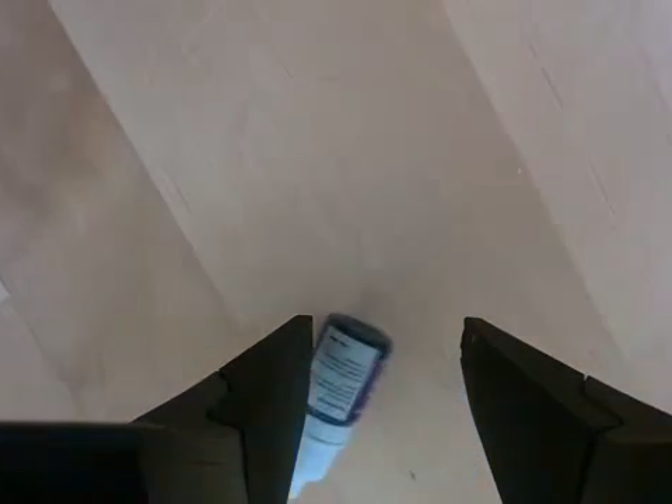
How far is the small vial from where the picture was taken? Use inches. Digits only.
5
